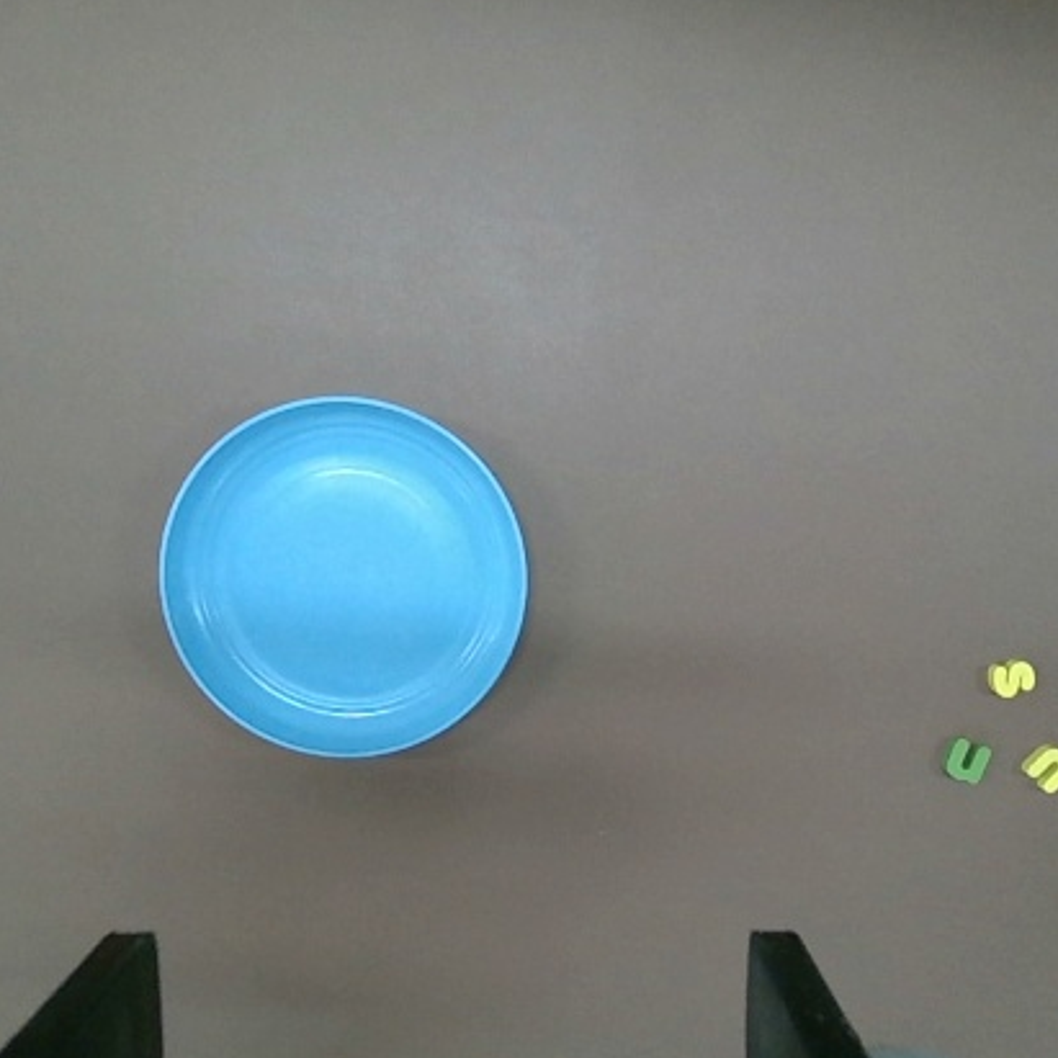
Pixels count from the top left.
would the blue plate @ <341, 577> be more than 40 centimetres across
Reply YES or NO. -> NO.
